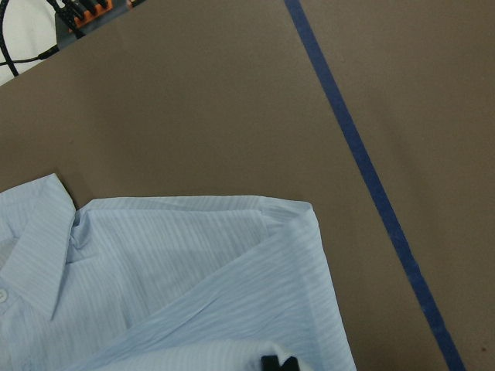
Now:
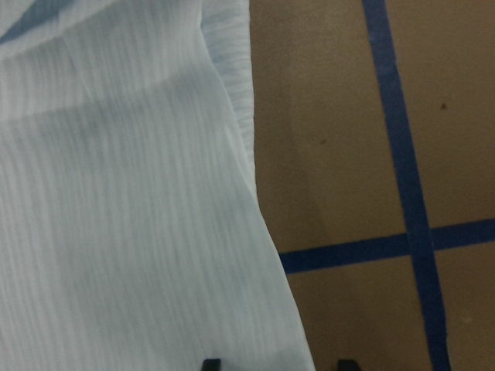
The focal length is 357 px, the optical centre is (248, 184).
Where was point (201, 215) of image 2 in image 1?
out of view
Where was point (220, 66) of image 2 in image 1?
[331, 352]
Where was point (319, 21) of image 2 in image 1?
[385, 300]
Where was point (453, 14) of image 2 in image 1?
[475, 284]
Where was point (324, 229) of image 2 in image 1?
out of view
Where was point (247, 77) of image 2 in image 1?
[350, 355]
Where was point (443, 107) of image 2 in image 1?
[483, 347]
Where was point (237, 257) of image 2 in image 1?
out of view
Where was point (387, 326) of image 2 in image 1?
out of view
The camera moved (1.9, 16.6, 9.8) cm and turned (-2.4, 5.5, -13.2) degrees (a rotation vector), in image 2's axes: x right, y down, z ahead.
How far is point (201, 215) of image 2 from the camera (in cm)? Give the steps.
Match in image 1: out of view, so can't triangulate
Depth ≈ 16.0 cm
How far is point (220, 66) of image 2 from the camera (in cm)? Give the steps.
Match in image 1: (331, 352)
Lens distortion: small
With the camera's turn undone = (331, 352) rotated by (2.4, -5.5, 13.2) degrees = (257, 342)
Shift in y = 342 - 66 = 276 px
Pixels from centre = 342 - 184 = 158 px
Depth = (focal length × move down - pixels from centre × move ahead) / shift = (357 × 16.6 - 158 × 9.8) / 276 = (5926.2 - 1548.4) / 276 = 4377.8 / 276 = 15.9 cm
